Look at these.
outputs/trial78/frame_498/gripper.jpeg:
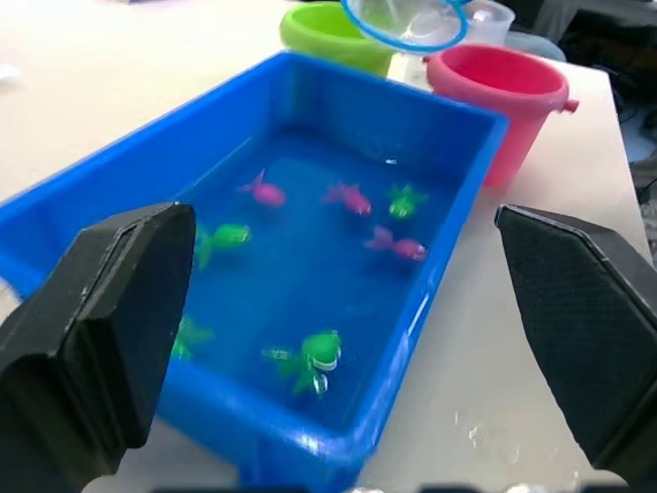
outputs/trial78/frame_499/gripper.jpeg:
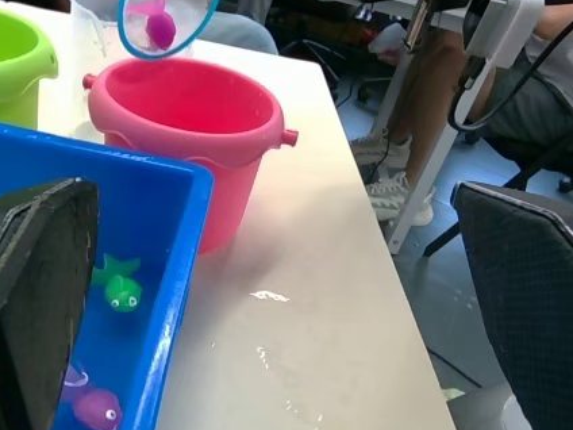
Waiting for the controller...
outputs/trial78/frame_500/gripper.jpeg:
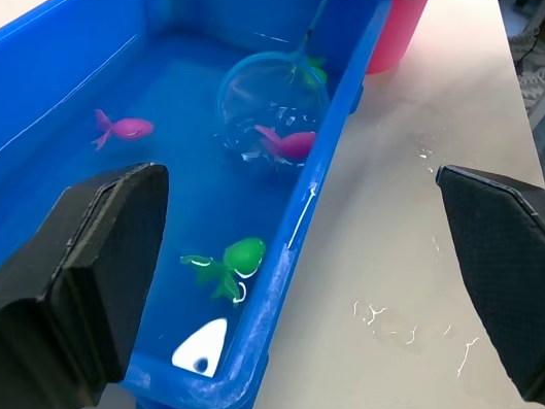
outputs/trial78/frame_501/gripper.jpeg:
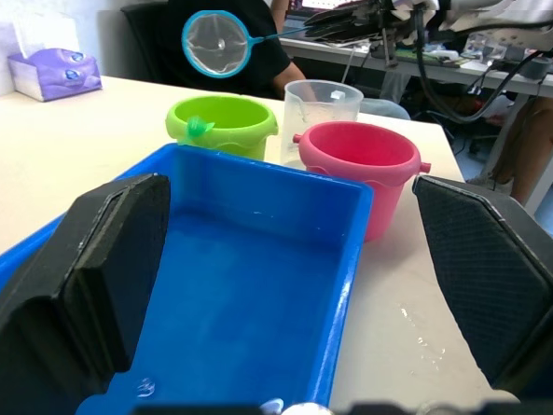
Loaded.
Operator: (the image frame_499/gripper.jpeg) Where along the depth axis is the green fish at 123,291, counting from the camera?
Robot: 27.5 cm
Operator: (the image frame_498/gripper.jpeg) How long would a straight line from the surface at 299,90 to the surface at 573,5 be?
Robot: 94.6 cm
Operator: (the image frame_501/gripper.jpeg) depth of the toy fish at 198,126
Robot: 35.4 cm
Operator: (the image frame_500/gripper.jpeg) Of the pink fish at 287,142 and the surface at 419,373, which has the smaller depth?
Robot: The surface at 419,373
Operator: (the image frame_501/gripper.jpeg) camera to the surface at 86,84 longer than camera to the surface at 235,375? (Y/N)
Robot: Y
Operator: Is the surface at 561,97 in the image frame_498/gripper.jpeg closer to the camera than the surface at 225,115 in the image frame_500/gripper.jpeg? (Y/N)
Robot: N
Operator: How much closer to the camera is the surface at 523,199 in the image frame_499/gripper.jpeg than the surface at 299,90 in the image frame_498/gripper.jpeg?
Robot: 31.1 cm
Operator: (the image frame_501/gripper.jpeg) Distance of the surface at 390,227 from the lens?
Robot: 39.9 cm
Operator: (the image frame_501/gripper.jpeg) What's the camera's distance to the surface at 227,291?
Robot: 28.9 cm
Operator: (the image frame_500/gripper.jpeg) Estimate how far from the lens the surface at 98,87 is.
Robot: 29.1 cm
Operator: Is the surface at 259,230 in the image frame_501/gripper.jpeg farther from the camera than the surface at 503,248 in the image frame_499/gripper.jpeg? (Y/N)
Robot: Y
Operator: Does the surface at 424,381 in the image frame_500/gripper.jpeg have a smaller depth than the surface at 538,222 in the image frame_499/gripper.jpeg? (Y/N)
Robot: N
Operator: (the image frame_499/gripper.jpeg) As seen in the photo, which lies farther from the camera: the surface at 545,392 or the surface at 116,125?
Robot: The surface at 116,125
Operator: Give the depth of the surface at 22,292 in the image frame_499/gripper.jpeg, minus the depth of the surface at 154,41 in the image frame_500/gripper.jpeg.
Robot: -27.3 cm
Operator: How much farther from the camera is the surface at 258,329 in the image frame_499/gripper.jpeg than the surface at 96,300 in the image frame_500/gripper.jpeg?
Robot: 24.2 cm
